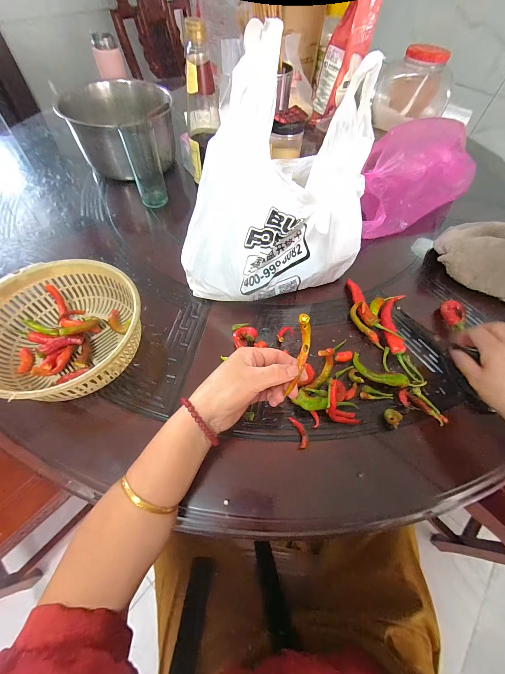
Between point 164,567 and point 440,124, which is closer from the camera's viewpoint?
point 164,567

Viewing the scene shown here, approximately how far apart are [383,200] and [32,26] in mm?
1668

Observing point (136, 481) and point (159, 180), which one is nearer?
point (136, 481)

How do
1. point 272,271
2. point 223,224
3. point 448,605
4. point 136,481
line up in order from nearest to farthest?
point 136,481 < point 223,224 < point 272,271 < point 448,605

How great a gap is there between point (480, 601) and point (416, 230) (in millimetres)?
1154

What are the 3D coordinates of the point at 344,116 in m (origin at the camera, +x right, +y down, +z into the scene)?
(0.105, -0.250, 0.305)

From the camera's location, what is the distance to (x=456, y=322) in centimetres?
41.2

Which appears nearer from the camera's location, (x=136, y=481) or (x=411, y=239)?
(x=136, y=481)

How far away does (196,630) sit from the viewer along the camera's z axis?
1.213 ft

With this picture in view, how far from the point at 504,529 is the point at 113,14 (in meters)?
2.251

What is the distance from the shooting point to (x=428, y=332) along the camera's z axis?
1.369 feet

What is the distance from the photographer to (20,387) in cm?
33.7

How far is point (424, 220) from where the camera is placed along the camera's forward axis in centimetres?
56.0

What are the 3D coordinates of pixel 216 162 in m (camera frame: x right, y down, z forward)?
(-0.045, -0.219, 0.339)

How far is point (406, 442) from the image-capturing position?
394 millimetres

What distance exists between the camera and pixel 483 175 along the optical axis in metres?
0.720

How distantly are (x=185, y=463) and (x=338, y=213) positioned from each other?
39.3cm

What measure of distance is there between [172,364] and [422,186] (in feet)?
2.020

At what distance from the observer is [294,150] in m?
0.567

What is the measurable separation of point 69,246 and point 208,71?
1.251 feet

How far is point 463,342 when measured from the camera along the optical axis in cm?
34.3

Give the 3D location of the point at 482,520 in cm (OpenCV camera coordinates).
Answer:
(54.9, 43.9, 64.2)

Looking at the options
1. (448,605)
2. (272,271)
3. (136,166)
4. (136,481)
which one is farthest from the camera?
(448,605)
